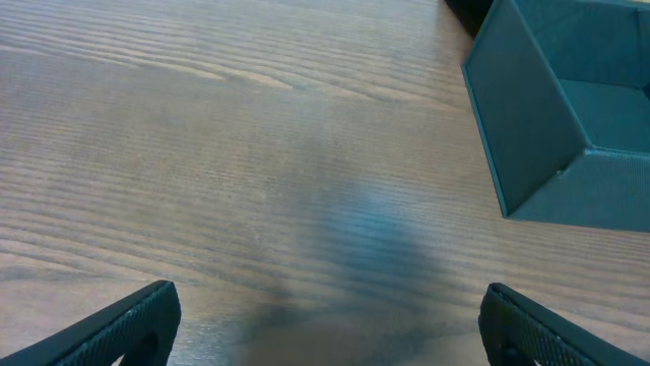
camera depth of the point at (363,187) = 243 mm
farther item, the point at (242,86) vs the container near (569,133) = the point at (242,86)
estimated depth of the point at (304,225) = 221 mm
depth reading for the point at (18,58) = 283 mm
the point at (459,266) depth (from camera) = 216 mm
